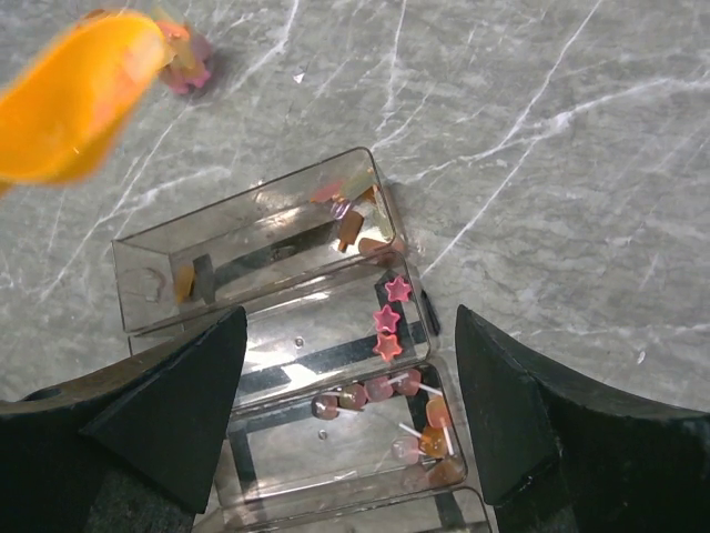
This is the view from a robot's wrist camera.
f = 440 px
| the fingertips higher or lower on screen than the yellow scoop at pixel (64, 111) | Lower. |
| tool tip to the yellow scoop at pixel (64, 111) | 21.8 cm. |
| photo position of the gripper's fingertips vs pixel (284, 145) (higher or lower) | Lower. |
